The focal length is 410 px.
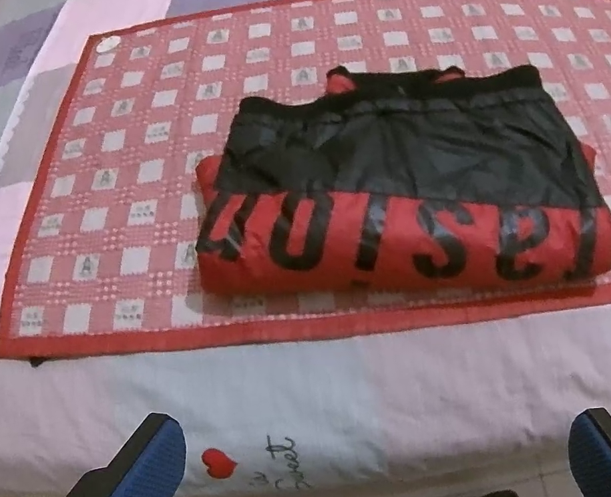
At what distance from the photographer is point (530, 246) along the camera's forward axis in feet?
1.228

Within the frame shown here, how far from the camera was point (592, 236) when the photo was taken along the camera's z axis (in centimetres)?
35.8

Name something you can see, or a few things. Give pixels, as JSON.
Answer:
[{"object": "folded jacket", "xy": [403, 200]}, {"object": "bed", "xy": [380, 394]}]

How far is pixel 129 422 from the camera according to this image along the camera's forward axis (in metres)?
0.427

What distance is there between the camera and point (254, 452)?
39.8cm

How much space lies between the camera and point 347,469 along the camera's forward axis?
38.8 cm

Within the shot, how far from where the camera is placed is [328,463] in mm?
390

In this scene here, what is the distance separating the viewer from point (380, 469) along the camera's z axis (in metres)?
0.383

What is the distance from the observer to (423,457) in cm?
37.5
